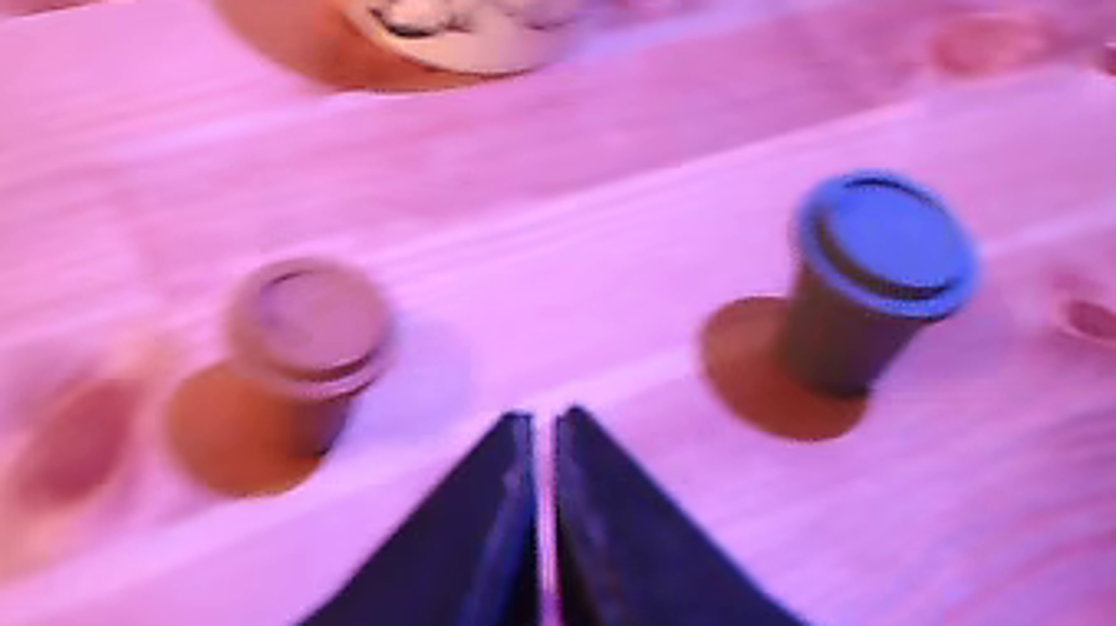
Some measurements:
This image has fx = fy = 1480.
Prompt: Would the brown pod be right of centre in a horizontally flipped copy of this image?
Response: yes

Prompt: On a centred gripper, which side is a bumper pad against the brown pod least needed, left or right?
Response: right

